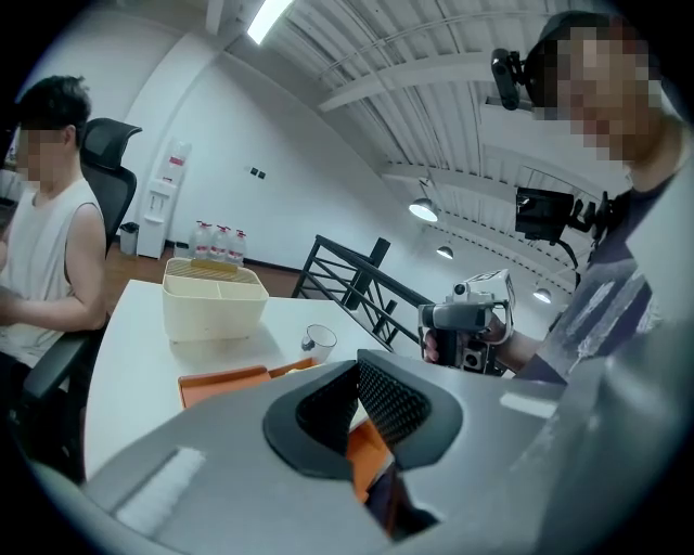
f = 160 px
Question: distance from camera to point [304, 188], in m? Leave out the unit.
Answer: 2.64

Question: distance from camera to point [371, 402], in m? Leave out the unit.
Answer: 0.08

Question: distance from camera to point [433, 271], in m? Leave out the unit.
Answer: 4.47

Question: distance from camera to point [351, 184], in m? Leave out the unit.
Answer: 3.18

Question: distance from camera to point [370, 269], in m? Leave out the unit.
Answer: 1.21

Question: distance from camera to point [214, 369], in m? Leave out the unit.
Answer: 0.24

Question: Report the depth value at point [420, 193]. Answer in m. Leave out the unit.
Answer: 3.74

